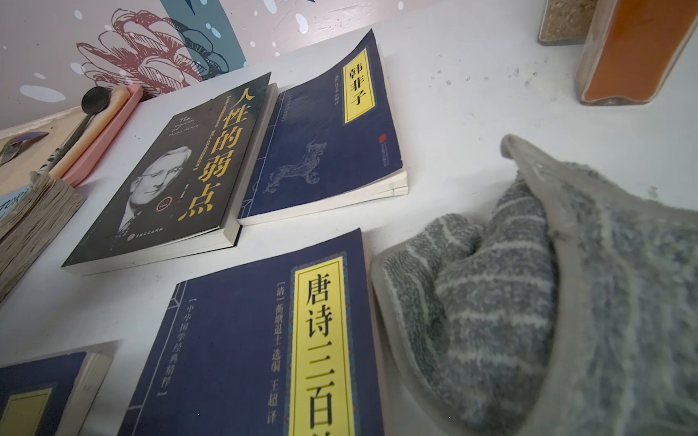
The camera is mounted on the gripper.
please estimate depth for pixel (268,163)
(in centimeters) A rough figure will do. 21
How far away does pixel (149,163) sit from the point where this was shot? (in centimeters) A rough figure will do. 26
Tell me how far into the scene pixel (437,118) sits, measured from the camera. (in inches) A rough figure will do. 8
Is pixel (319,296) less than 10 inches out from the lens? Yes
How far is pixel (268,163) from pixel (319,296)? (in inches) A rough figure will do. 5
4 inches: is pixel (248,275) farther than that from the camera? Yes
